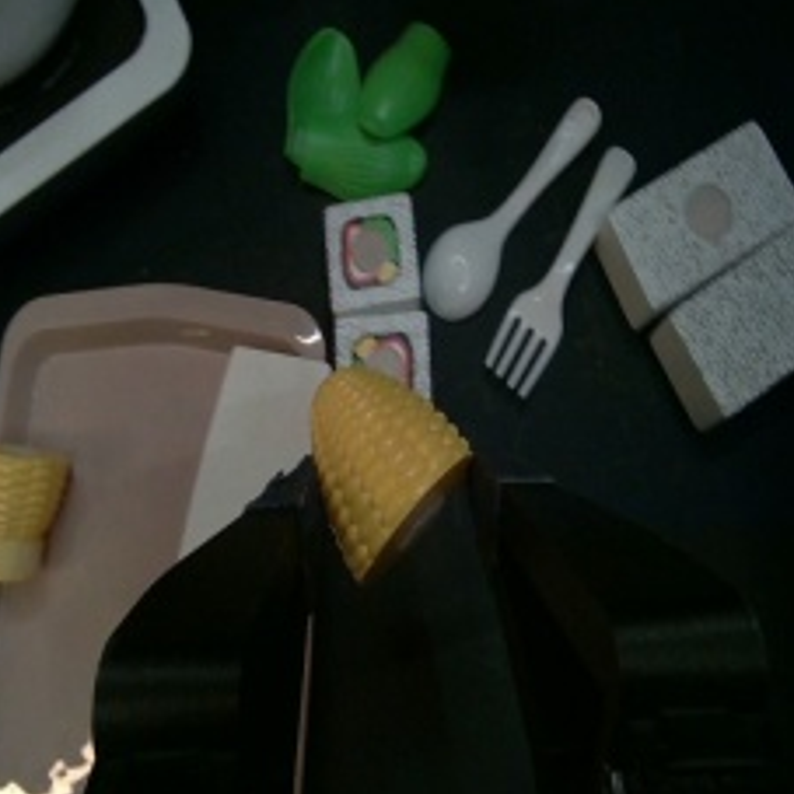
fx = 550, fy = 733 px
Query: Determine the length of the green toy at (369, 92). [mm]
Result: 53 mm.
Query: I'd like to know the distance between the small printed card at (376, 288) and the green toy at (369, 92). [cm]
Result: 7.2 cm.
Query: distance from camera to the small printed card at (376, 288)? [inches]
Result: 8.6 in.
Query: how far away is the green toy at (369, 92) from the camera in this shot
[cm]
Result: 24.0 cm.
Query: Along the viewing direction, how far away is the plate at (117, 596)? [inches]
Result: 8.9 in.
